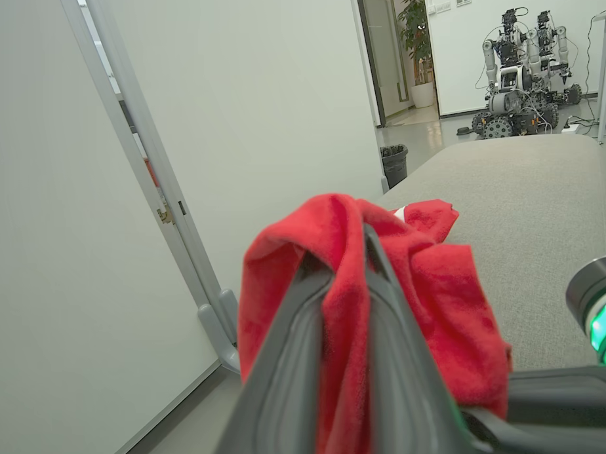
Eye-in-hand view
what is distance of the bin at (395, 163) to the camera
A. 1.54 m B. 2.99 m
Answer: A.
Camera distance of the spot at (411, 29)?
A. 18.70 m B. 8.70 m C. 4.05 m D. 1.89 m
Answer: C.
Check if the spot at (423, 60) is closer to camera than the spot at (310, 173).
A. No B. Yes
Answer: A.
